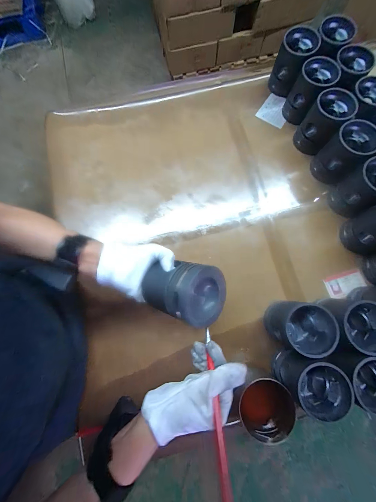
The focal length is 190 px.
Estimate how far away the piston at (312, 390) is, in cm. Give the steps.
Opposite edges: (282, 350), (346, 414)
Actual span ≈ 17.1 cm
Apparent span = √((346 − 282)² + (414 − 350)²) = 91 px
Distance = focal length × actual span ÷ apparent span = 190 × 17.1 ÷ 91 = 35.7 cm
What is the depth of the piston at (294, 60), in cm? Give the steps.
Opposite edges: (311, 27), (269, 90)
Actual span ≈ 21.2 cm
Apparent span = √((311 − 269)² + (90 − 27)²) = 76 px
Distance = focal length × actual span ÷ apparent span = 190 × 21.2 ÷ 76 = 53.0 cm
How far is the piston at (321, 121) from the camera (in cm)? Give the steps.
Opposite edges: (295, 147), (351, 92)
Actual span ≈ 20.0 cm
Apparent span = √((351 − 295)² + (147 − 92)²) = 78 px
Distance = focal length × actual span ÷ apparent span = 190 × 20.0 ÷ 78 = 48.7 cm
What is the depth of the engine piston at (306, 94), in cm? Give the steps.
Opposite edges: (333, 60), (283, 116)
Actual span ≈ 20.3 cm
Apparent span = √((333 − 283)² + (116 − 60)²) = 75 px
Distance = focal length × actual span ÷ apparent span = 190 × 20.3 ÷ 75 = 51.4 cm
